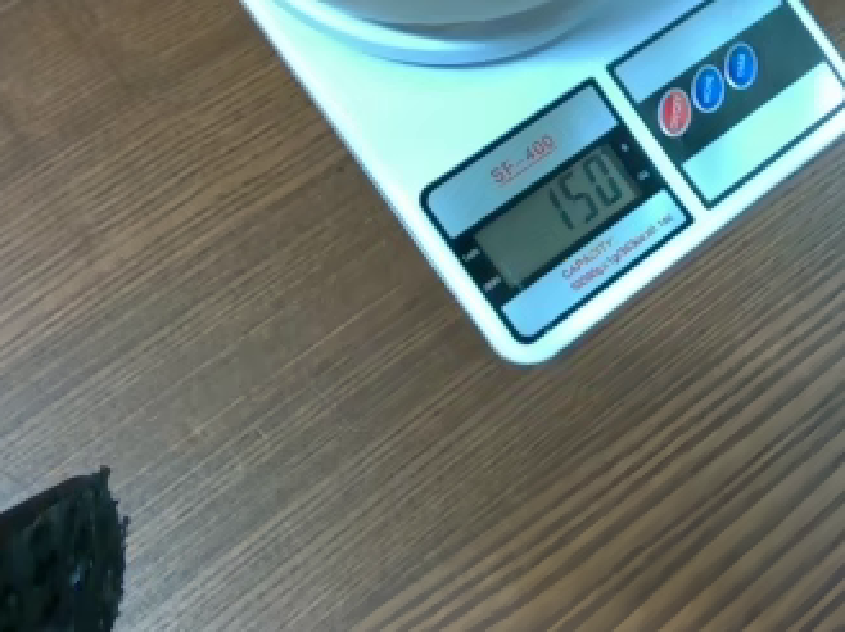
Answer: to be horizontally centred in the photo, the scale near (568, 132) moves left.
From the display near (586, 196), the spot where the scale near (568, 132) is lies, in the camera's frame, 5 millimeters to the left, 20 millimeters up and 2 millimeters forward.
